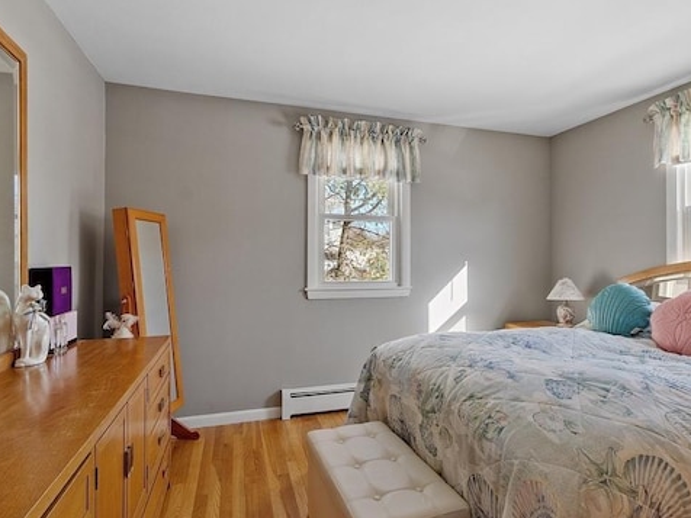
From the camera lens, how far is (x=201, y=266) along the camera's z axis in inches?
124

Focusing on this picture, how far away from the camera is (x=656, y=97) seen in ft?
9.29

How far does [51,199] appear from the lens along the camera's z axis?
2.12 meters

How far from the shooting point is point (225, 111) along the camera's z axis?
3183mm

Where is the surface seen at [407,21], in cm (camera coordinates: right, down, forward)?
(33, -124, 208)

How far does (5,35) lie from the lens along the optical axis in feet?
5.33

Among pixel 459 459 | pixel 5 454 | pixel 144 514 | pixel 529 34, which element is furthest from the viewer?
pixel 529 34

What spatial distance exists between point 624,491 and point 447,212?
9.39 ft

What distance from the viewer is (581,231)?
357 centimetres

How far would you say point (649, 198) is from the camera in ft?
9.53

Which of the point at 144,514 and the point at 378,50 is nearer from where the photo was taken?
the point at 144,514

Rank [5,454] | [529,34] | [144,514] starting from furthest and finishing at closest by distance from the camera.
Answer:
1. [529,34]
2. [144,514]
3. [5,454]

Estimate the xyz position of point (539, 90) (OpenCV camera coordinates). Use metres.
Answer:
(1.43, -1.24, 2.86)

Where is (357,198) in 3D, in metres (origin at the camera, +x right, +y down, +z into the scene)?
(0.12, -0.53, 3.54)

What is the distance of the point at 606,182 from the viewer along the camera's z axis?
130 inches

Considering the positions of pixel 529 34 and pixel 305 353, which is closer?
pixel 529 34

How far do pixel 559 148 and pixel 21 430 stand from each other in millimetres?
4286

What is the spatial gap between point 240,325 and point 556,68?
9.42 ft

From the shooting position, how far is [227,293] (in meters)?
3.20

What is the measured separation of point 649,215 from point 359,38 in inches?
97.7

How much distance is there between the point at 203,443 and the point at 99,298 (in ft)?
3.99

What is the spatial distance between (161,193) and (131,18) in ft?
3.97
